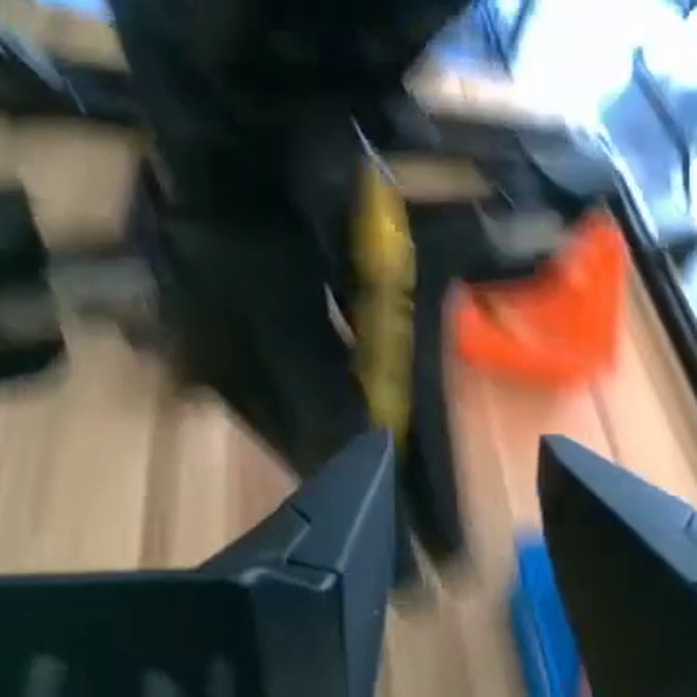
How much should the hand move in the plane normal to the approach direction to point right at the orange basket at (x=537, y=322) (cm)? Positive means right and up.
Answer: [8.1, -10.3]
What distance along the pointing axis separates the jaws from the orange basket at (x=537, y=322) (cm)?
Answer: 39.0
